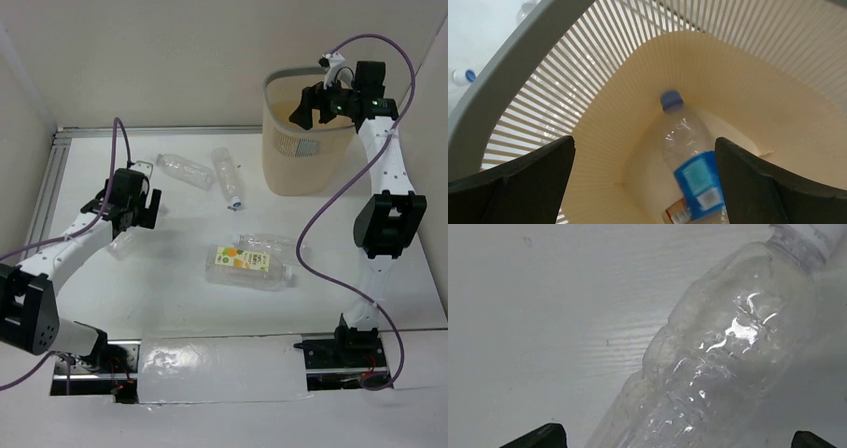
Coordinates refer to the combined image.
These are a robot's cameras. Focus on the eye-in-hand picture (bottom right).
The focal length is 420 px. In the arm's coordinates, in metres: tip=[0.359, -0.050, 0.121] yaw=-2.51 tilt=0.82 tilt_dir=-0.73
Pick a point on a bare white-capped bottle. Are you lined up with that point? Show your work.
Bare white-capped bottle: at (693, 397)
Going straight down, the gripper lands at: (706, 414)
Gap right in the image ≈ -0.006 m
Gap up in the image ≈ 0.009 m
Image right, in the arm's axes = (cos(yaw), sin(yaw)) = (cos(-2.51), sin(-2.51)) = (-0.807, -0.590)
Image up, in the arm's axes = (-sin(yaw), cos(yaw)) = (0.590, -0.807)
Move = gap right * image right + gap up * image up = -0.006 * (-0.807, -0.590) + 0.009 * (0.590, -0.807) = (0.010, -0.004) m
Target = tip + move = (0.359, -0.050) + (0.010, -0.004) = (0.369, -0.054) m
Distance to move = sqrt(0.010^2 + (-0.004)^2) = 0.011 m
Lined up (within 0.02 m)? 0.011 < 0.02, so yes
